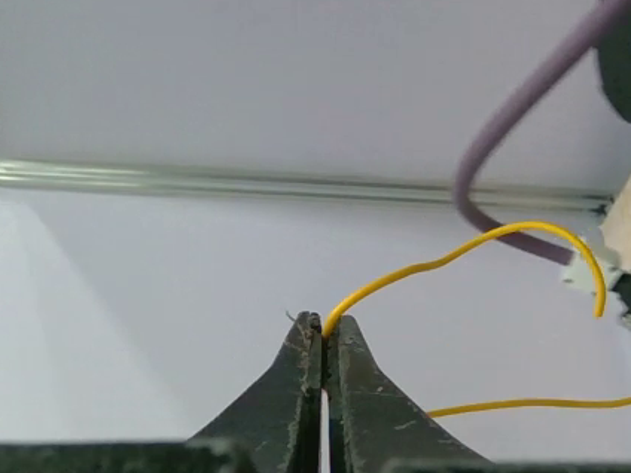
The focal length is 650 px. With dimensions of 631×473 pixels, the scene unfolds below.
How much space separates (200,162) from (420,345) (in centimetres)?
43.0

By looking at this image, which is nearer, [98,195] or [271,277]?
[271,277]

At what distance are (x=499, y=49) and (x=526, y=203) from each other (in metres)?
0.277

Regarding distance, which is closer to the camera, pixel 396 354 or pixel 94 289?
pixel 396 354

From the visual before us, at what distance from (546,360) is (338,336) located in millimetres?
782

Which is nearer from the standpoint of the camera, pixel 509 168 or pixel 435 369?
pixel 435 369

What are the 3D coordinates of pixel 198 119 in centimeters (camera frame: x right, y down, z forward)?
(-16.6, -16.6, 92.5)

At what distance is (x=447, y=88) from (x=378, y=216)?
22.9cm

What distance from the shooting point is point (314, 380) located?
10.4cm

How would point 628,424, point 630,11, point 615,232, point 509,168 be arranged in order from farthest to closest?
point 509,168, point 615,232, point 628,424, point 630,11

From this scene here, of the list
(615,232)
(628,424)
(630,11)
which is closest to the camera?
(630,11)

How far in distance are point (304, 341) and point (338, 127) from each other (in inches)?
32.01

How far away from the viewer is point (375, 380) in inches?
4.02

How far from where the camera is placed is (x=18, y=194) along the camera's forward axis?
1.009 meters

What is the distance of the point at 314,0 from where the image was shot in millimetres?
769

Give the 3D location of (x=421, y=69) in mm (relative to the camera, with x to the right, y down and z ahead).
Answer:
(138, -216, 833)

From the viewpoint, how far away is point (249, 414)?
89 millimetres

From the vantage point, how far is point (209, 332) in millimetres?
861

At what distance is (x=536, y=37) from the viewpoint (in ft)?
2.578

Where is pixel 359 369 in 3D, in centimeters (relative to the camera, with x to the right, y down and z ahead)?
(0.7, 2.2, 10.6)

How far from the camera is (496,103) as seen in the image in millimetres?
864

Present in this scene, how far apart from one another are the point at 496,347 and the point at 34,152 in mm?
743

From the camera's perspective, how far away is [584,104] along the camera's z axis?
861 mm
